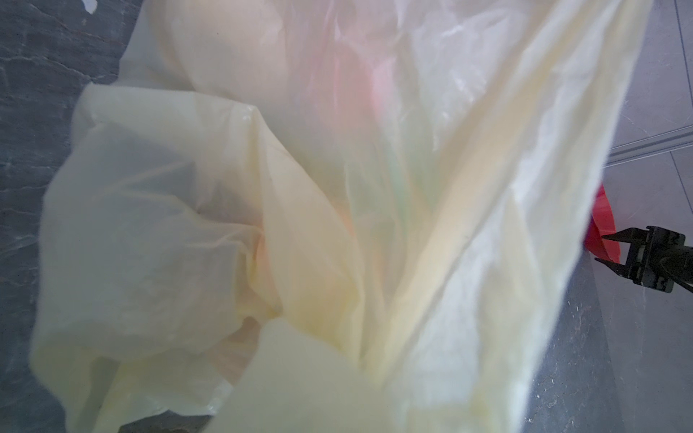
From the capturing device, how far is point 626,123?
61.3cm

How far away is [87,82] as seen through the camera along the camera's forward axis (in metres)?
0.128

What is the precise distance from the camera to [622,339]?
587 millimetres

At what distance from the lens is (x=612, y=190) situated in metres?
0.684

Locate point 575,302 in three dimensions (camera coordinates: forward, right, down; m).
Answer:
(0.491, 0.469, 0.179)

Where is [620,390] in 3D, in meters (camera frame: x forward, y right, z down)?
(0.524, 0.595, 0.371)

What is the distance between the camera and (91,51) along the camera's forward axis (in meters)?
0.131

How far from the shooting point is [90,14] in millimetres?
135

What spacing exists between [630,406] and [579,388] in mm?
287

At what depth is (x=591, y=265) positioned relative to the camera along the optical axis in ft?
2.014

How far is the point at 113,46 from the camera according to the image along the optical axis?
138 mm

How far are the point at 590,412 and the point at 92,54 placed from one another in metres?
0.737

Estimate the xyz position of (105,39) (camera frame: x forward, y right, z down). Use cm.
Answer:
(13.6, -13.5, -8.9)

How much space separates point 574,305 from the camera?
484 millimetres
